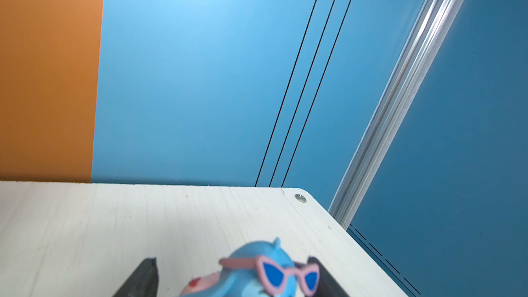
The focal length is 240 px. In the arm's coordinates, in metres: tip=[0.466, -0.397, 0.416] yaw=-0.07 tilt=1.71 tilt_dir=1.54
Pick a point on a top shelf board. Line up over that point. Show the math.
Top shelf board: at (83, 227)
Going straight down, the gripper lands: below the image
Gap right in the image ≈ -0.085 m
Gap up in the image ≈ 0.056 m
Image right, in the arm's axes = (cos(yaw), sin(yaw)) = (cos(-0.07), sin(-0.07)) = (0.998, -0.070)
Image up, in the arm's axes = (-sin(yaw), cos(yaw)) = (0.070, 0.998)
Move = gap right × image right + gap up × image up = -0.085 × (0.998, -0.070) + 0.056 × (0.070, 0.998) = (-0.081, 0.062) m
New position = tip + move = (0.466, -0.397) + (-0.081, 0.062) = (0.385, -0.335) m
Length of the move = √((-0.081)² + 0.062²) = 0.102 m
Lined up before the move (within 0.02 m)? 0.102 ≥ 0.02, so no
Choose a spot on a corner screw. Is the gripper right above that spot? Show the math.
Corner screw: at (300, 199)
Going straight down, the gripper lands: below the image
Gap right in the image ≈ 0.092 m
Gap up in the image ≈ 0.151 m
Image right, in the arm's axes = (cos(yaw), sin(yaw)) = (cos(-0.07), sin(-0.07)) = (0.998, -0.070)
Image up, in the arm's axes = (-sin(yaw), cos(yaw)) = (0.070, 0.998)
Move = gap right × image right + gap up × image up = 0.092 × (0.998, -0.070) + 0.151 × (0.070, 0.998) = (0.102, 0.144) m
New position = tip + move = (0.466, -0.397) + (0.102, 0.144) = (0.568, -0.253) m
Length of the move = √(0.102² + 0.144²) = 0.176 m
Lined up (within 0.02 m)? 0.176 ≥ 0.02, so no
